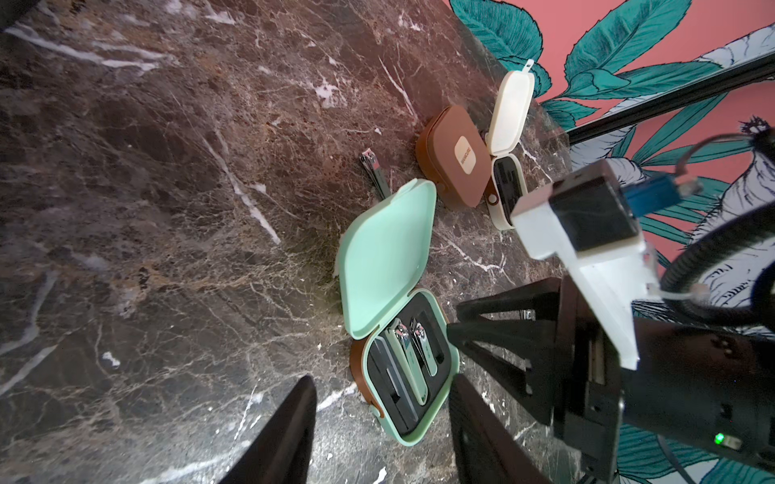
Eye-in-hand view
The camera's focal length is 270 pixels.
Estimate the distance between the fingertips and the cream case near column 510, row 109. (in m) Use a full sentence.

The fingertips are 0.411 m from the cream case near column 510, row 109.

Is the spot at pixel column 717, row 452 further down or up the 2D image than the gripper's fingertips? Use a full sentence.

In the 2D image, the spot at pixel column 717, row 452 appears further down.

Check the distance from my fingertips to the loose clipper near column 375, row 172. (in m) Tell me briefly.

Around 0.208 m, I'd say.

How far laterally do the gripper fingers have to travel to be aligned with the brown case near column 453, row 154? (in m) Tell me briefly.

Maybe 0.089 m to the right.

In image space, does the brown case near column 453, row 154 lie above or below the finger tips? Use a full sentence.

In the frame, the brown case near column 453, row 154 is above the finger tips.

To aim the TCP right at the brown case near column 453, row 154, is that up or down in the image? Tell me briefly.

The answer is up.

